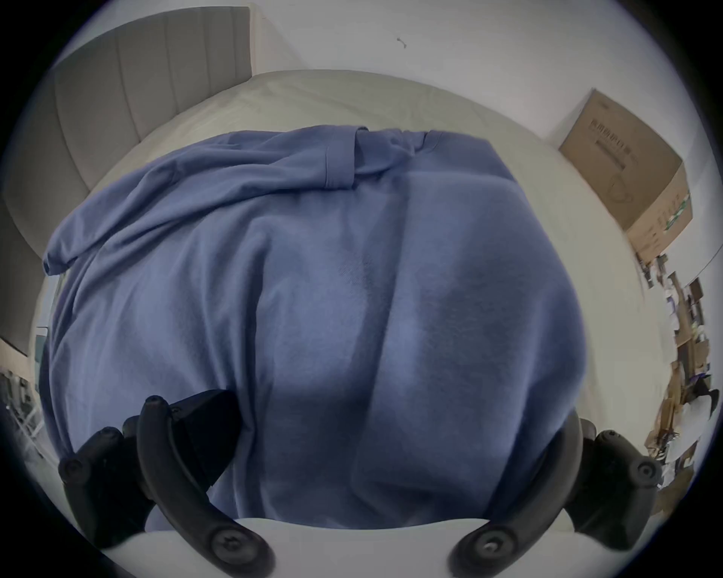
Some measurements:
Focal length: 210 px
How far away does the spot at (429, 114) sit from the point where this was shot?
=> 22.0 cm
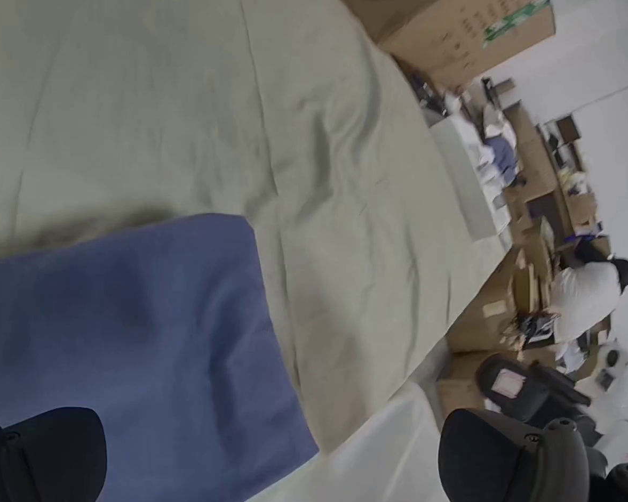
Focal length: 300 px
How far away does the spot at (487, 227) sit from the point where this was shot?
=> 60.6 cm
